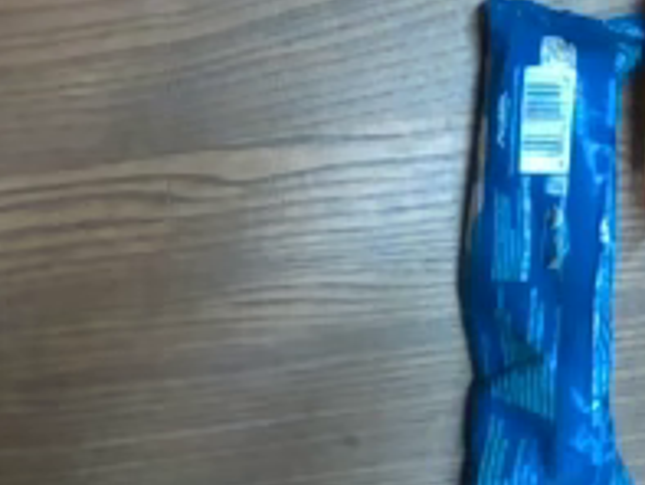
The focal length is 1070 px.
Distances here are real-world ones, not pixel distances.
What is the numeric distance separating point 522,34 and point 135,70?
140 millimetres

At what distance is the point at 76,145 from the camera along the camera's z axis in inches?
15.35

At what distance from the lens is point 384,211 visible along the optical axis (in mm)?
390

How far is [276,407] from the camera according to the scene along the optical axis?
1.284 ft

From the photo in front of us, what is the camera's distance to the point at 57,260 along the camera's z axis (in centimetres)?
39.1

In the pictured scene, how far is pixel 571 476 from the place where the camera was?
1.207 ft

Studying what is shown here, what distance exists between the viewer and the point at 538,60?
364 millimetres

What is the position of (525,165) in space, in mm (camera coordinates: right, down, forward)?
(70, -27, 365)

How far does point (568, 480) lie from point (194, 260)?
15.2 centimetres

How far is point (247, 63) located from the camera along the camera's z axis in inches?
15.34

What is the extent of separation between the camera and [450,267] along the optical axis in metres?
0.390

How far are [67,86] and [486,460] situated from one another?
7.91 inches

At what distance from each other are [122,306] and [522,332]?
143 mm

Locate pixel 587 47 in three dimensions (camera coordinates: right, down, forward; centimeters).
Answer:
(9.3, -6.8, 36.4)

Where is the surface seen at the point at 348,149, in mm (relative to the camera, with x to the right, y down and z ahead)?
(10, -35, 390)

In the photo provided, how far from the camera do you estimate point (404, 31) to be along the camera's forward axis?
1.278ft
